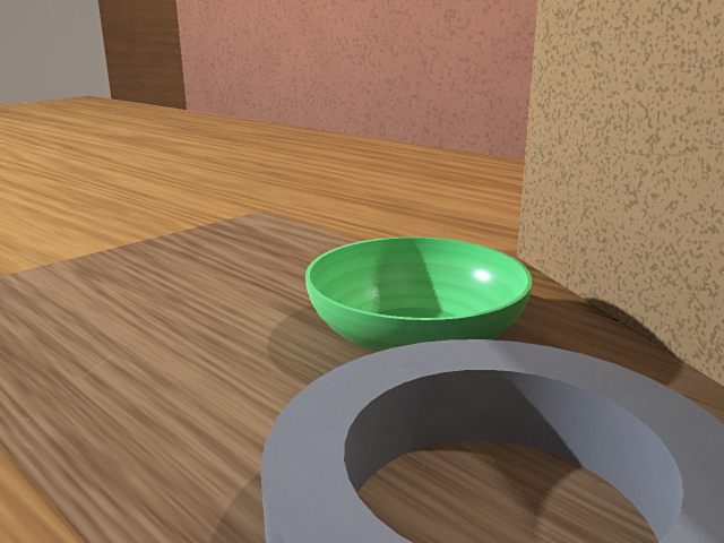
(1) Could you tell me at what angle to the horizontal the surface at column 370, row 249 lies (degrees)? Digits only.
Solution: 82
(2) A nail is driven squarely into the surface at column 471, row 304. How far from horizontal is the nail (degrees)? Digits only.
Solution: 53
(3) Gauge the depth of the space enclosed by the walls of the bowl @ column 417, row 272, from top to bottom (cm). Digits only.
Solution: 2.5
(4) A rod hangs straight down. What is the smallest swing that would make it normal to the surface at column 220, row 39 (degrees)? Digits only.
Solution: 90
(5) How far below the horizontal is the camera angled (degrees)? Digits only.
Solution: 21
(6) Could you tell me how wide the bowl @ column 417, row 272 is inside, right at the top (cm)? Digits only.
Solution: 8.2
